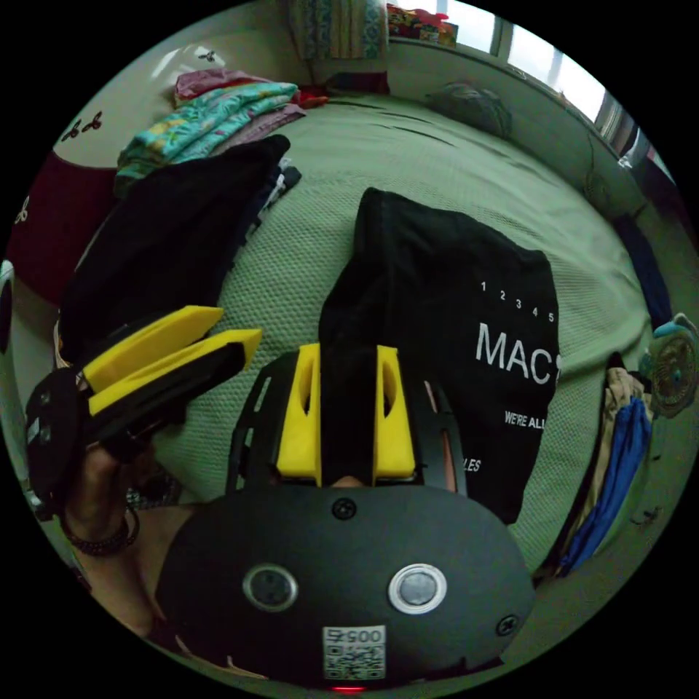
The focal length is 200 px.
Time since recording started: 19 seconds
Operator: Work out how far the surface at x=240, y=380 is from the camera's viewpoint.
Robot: 19.3 cm
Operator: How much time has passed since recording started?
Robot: 19 seconds
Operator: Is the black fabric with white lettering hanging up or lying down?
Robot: It is lying down on the bed.
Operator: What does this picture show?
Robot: A fisheye view shows black grippers with yellow jaws over a bed with a pale green cover, with a black printed garment and other fabrics lying on it.
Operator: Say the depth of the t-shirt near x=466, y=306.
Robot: 18.3 cm
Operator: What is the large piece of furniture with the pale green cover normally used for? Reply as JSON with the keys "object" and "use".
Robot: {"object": "bed", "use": "sleeping or resting"}
